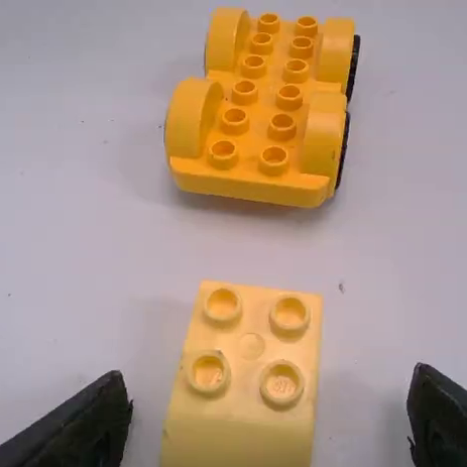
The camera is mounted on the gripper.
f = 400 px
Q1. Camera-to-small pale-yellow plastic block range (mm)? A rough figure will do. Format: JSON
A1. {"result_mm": 80}

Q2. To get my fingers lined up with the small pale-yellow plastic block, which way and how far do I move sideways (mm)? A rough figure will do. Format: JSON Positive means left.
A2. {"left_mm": 6}

